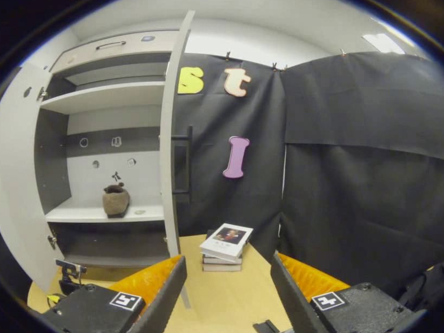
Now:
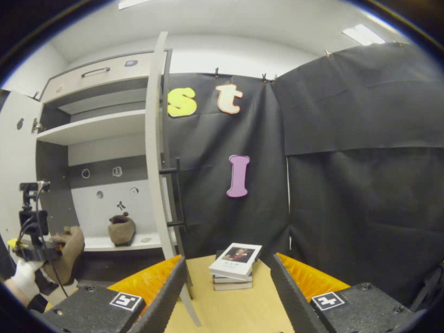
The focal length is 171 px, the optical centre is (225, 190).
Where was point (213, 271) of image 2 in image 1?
[203, 250]
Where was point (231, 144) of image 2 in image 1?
[233, 126]
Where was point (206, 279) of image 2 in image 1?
[196, 258]
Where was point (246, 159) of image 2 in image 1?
[246, 142]
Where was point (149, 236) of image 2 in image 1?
[143, 208]
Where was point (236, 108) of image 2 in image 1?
[243, 92]
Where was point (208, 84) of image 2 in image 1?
[218, 66]
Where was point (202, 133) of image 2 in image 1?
[206, 112]
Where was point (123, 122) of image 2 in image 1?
[129, 94]
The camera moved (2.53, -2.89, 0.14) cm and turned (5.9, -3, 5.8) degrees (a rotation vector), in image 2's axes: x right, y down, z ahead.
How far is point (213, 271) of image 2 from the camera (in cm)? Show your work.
In image 1: (203, 250)
Lens distortion: too large to triangulate
Depth by eye ≈ 69.1 cm
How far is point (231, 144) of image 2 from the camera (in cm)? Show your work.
In image 1: (233, 126)
Lens distortion: too large to triangulate
Depth by eye ≈ 107.7 cm
